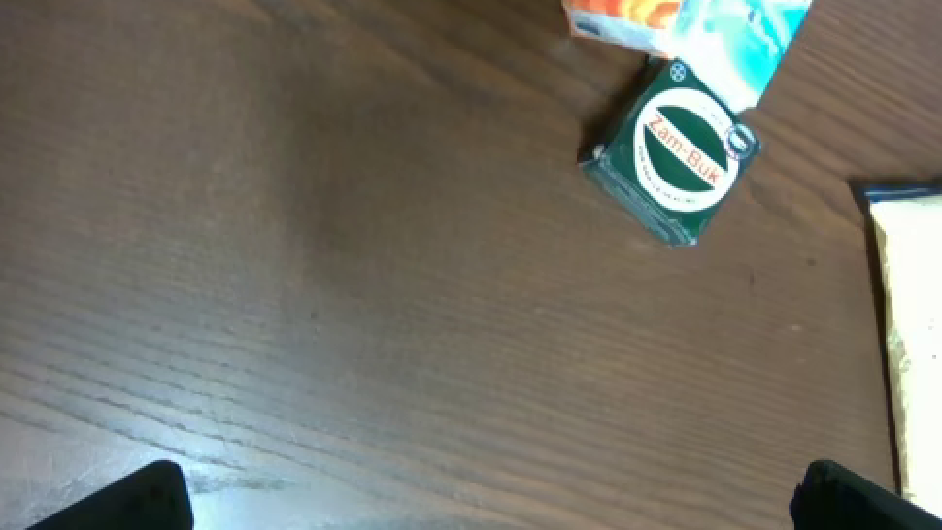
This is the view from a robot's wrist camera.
The left-right offset of the dark green box at x=669, y=164 with respect to the end effector is 83 mm right.
The axial distance from the jaws to the dark green box at x=669, y=164 is 207 mm.
